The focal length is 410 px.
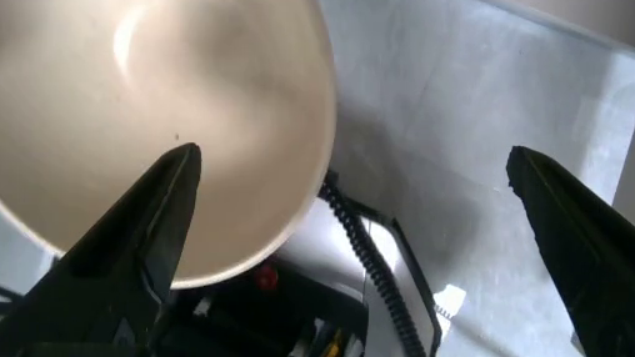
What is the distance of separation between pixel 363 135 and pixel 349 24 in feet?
0.623

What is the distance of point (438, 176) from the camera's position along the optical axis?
694 mm

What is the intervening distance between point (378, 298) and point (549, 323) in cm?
39.3

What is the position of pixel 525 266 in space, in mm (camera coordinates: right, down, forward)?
(350, 148, 686)

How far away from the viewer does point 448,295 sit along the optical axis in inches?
28.53

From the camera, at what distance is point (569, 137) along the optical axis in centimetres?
64.8

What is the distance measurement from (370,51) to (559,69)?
0.302 meters

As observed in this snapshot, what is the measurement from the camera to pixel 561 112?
64.6cm

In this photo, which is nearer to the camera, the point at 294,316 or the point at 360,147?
the point at 294,316

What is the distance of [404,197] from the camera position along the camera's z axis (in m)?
0.710

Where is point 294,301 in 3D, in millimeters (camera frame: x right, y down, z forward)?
(-29, 155, 524)

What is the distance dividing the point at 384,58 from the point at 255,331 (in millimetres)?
468

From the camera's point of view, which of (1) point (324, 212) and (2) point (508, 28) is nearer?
(1) point (324, 212)

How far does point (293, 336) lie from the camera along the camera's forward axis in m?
0.523

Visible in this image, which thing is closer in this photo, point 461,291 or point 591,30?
point 591,30

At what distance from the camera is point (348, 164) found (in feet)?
2.362

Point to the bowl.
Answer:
(143,80)

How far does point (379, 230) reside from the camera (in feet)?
1.584
